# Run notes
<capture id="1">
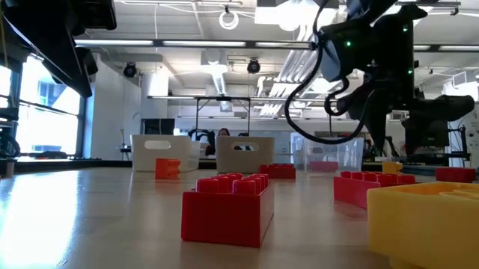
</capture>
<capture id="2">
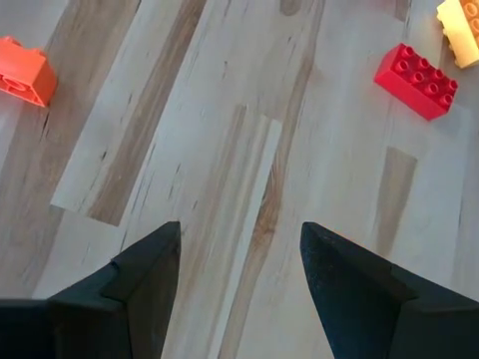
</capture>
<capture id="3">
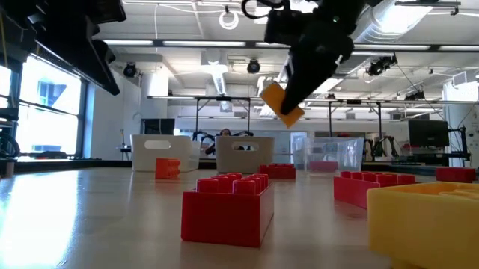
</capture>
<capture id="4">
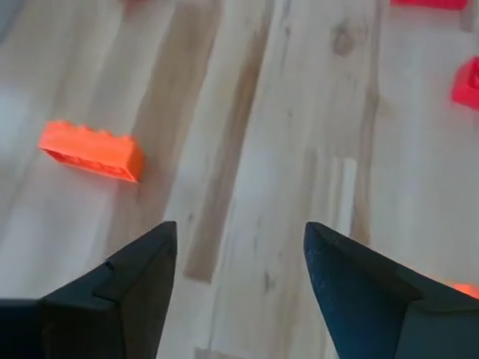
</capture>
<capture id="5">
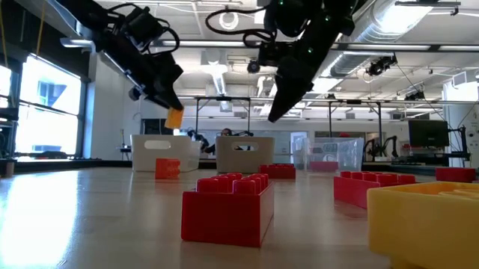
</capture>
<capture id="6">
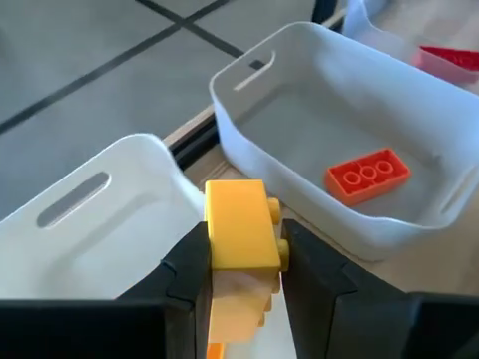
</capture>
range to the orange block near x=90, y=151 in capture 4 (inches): 8.2
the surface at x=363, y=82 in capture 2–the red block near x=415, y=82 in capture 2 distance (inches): 1.5
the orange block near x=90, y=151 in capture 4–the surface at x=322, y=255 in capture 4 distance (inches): 6.8
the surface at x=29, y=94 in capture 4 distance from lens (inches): 9.8
